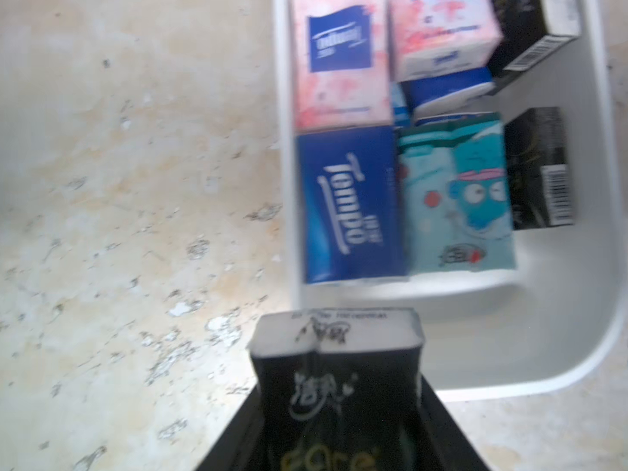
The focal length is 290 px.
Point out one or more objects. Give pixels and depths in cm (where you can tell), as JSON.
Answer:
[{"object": "black packet", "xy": [337, 342]}, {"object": "table", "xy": [86, 193], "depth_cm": 21.5}, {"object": "dark blue packet", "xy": [349, 202], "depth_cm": 14.1}, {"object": "storage box", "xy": [604, 283], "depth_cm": 13.8}, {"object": "light blue packet", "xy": [457, 193], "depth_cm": 13.7}]

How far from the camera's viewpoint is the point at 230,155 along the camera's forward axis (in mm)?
210

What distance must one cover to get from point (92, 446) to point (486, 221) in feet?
0.935

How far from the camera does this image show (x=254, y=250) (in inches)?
8.20

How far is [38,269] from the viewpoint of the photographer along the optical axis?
8.55 inches

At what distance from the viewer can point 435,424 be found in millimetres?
70

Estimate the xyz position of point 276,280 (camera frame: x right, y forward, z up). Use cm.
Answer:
(-2.5, 20.7, -2.9)

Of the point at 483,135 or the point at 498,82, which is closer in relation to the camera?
the point at 483,135

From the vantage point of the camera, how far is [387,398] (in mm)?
69

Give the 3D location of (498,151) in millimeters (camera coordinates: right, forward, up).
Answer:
(88, 132, 37)

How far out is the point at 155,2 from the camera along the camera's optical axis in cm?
21.3

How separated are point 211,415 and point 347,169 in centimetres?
18.3

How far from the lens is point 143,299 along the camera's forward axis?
0.698 ft

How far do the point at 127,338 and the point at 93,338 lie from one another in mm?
24

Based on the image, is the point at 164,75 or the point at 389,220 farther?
the point at 164,75

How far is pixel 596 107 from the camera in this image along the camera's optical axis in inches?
5.21

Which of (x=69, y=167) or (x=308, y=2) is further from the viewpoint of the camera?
(x=69, y=167)

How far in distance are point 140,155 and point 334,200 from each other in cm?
15.7
